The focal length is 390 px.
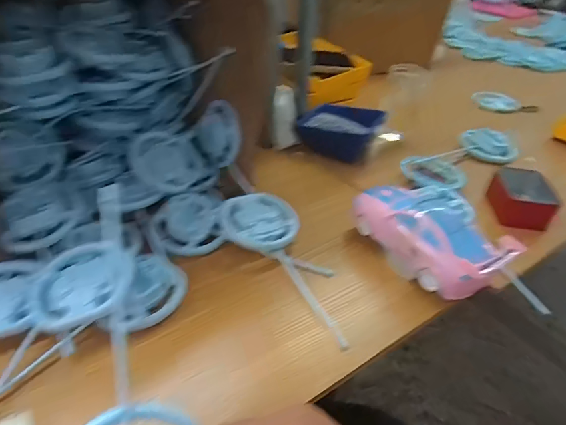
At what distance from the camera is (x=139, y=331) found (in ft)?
1.381

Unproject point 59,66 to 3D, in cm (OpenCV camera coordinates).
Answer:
(-29.2, -19.0, 51.3)

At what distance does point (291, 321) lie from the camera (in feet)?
1.491

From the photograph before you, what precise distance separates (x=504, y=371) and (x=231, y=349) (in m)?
1.143

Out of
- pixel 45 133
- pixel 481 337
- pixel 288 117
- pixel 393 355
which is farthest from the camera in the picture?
pixel 481 337

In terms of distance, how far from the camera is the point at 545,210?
56.4 cm

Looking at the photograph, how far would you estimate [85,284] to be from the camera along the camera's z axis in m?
0.417

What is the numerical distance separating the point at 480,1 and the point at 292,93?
1.956m

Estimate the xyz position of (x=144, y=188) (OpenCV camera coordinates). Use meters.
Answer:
(-0.193, -0.034, 0.547)

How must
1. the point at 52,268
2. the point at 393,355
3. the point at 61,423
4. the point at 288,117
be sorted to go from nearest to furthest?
1. the point at 61,423
2. the point at 52,268
3. the point at 288,117
4. the point at 393,355

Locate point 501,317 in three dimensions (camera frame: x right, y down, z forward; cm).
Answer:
(71.1, 34.0, 127.8)

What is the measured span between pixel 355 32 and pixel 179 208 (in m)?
0.701

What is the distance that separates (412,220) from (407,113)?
386mm

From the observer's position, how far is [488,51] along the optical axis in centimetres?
125.4

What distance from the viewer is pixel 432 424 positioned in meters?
1.107

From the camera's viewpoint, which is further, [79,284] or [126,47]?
[126,47]

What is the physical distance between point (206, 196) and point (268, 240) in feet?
0.419

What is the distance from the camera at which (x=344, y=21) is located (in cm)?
97.5

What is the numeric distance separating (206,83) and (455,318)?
1.214 meters

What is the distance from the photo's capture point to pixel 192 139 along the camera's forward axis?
624 mm

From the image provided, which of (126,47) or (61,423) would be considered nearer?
(61,423)

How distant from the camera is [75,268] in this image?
43.1 cm

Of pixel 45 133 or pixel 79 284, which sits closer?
pixel 79 284
